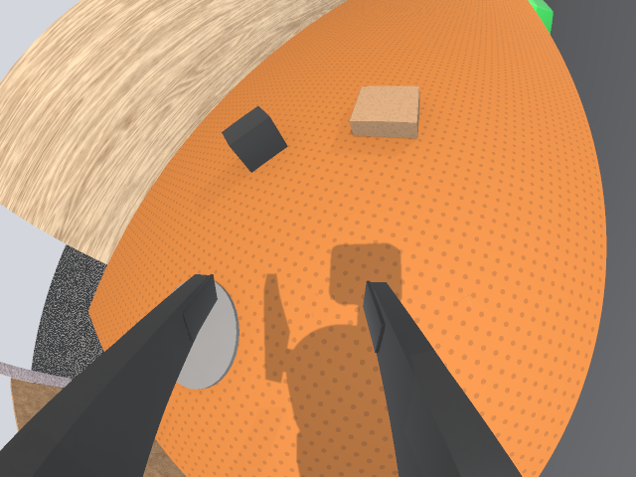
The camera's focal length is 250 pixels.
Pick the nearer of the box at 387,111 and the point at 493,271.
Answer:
the point at 493,271
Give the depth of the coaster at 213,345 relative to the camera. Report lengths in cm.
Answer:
17.4cm
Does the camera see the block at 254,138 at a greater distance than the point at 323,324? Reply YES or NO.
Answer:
YES
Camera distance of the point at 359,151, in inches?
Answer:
8.4in
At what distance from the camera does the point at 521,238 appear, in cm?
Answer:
13.6cm
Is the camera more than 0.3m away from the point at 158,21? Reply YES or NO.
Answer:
YES
